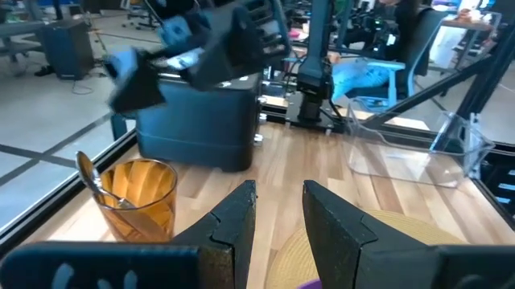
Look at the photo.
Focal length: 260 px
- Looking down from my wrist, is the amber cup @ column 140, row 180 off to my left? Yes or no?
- yes
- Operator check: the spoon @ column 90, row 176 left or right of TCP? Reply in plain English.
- In the photo, the spoon @ column 90, row 176 is found to the left of the gripper.
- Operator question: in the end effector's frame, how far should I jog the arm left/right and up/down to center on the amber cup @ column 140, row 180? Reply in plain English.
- In the gripper's own frame, pointing the fingers straight at the amber cup @ column 140, row 180 calls for a shift of 16.7 cm left and 10.3 cm down.
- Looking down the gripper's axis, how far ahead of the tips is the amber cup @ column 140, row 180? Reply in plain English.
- In the gripper's forward direction, the gap from the tips to the amber cup @ column 140, row 180 measures 21.0 cm.
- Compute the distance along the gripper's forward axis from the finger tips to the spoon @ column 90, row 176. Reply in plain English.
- The forward distance from the fingertips along the gripper's pointing direction to the spoon @ column 90, row 176 is 14.9 cm.
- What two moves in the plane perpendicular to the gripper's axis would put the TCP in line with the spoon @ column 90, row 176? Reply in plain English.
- In the tool frame, pointing the fingers straight at the spoon @ column 90, row 176 calls for a shift of 18.9 cm left and 6.7 cm down.
